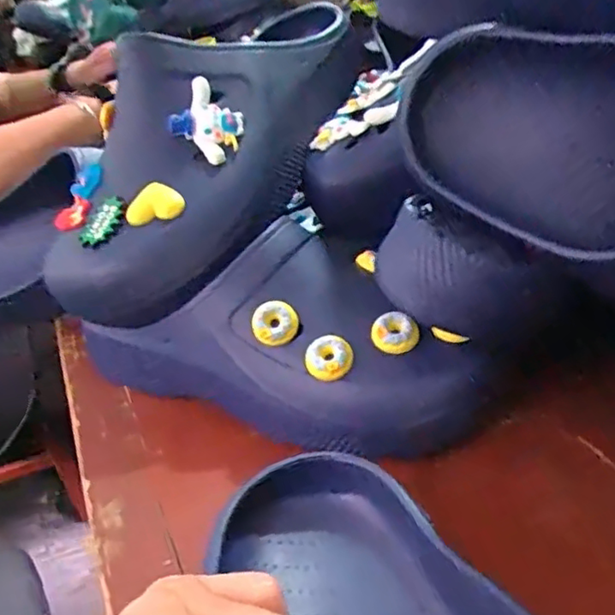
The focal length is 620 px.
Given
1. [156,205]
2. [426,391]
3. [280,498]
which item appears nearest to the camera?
[280,498]

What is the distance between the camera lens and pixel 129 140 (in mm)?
384

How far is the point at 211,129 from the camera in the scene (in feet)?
1.242

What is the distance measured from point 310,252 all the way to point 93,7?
126.5 cm

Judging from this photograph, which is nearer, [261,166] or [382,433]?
[382,433]

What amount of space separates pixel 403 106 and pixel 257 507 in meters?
0.198

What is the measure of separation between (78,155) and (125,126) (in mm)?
105

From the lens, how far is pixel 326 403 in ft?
1.078

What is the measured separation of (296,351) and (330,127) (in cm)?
16.9

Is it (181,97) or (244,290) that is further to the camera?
(181,97)

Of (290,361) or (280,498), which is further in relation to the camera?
(290,361)

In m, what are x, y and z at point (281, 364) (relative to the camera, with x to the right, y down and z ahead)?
(-0.014, 0.031, 0.333)

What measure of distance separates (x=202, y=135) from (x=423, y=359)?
0.616 ft

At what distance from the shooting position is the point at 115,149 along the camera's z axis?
39.2cm

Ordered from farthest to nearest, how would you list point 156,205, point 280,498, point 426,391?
point 156,205 → point 426,391 → point 280,498

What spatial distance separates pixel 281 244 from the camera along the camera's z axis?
350mm

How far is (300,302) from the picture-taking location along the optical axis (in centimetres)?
34.2

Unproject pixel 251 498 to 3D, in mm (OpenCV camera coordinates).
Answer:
(-24, 83, 269)

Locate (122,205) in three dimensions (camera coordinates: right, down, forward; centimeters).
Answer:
(-10.7, -5.9, 36.0)

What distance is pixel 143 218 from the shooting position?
1.167 ft

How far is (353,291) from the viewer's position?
35.0cm

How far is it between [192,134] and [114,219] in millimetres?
70

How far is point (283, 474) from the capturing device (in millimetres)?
270
